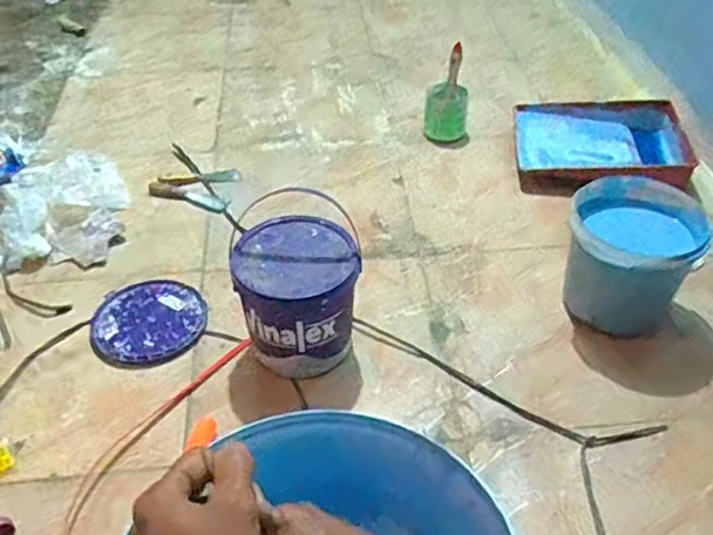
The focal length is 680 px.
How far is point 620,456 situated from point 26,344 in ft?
3.07

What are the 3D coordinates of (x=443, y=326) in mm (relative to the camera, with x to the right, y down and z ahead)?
(146, 99, 1134)

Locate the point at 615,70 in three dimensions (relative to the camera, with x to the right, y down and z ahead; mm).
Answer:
(698, -530, 1814)

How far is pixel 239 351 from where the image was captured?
1.09 metres

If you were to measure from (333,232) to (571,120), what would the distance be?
0.82 m

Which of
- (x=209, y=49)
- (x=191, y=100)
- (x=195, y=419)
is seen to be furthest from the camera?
(x=209, y=49)

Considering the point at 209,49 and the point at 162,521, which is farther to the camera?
the point at 209,49

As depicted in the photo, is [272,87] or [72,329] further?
[272,87]

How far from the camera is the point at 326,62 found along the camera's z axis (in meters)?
1.83

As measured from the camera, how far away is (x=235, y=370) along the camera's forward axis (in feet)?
3.45

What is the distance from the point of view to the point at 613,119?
5.124ft

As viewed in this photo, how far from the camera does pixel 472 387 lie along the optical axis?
3.464 ft

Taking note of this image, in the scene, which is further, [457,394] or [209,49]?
[209,49]

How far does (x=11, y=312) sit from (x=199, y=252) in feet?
1.07

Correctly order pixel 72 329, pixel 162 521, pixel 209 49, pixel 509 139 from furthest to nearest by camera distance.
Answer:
1. pixel 209 49
2. pixel 509 139
3. pixel 72 329
4. pixel 162 521

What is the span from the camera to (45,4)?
7.139 feet

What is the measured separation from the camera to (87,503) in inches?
36.00

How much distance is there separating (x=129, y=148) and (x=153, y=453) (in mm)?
775

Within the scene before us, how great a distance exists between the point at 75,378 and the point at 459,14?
5.084ft

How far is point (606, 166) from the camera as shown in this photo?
1.42 metres

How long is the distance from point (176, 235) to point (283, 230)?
0.38 meters

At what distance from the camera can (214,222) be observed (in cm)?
134.3

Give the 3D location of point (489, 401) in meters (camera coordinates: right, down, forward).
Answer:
(0.202, 0.204, 1.028)
